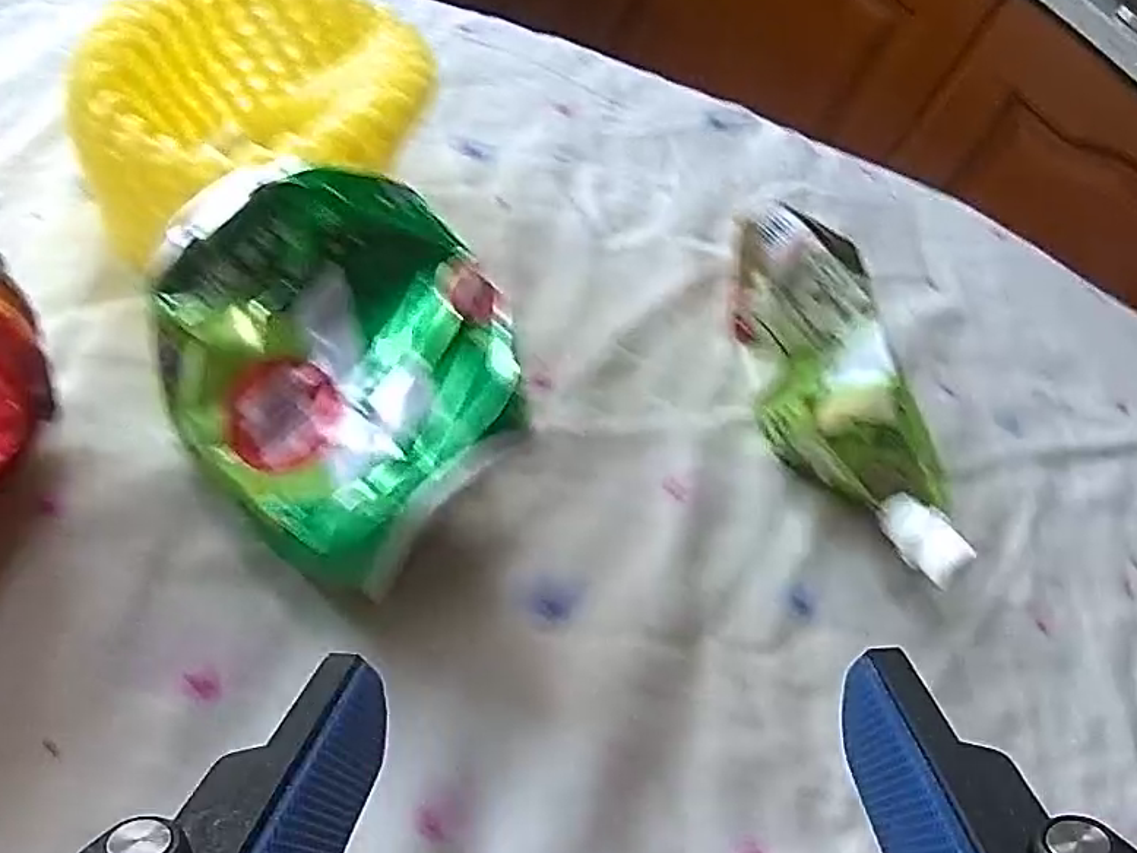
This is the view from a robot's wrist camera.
Which way, left or right in the camera's view, would the white cap at (927, 541) move if kicked on the side turned away from the yellow cup?
Left
If something were placed exactly halfway between the yellow cup and the white cap at (927, 541), would it appear to the right of the yellow cup?
Yes
